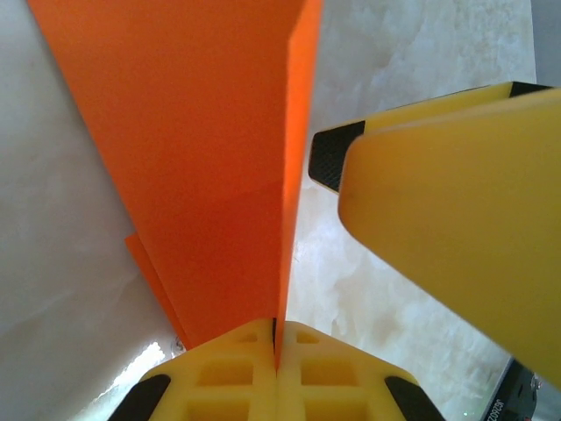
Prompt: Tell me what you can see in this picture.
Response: Yellow gripper fingers are closed on the edge of a folded orange sheet above a pale, mottled surface, with another yellow piece with black parts reaching in from the right.

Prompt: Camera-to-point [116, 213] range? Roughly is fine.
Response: ~10 centimeters

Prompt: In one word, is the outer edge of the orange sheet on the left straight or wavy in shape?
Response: Straight

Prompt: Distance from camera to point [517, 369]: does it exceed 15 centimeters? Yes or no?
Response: yes

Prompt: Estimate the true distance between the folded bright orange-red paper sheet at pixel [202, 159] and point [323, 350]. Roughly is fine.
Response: ~6 centimeters

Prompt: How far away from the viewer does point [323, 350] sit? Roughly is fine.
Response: ~7 centimeters

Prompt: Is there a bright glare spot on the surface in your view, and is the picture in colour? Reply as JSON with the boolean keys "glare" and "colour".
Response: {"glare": true, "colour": true}

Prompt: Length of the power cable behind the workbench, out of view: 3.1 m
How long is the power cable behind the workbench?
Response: 3.1 m long

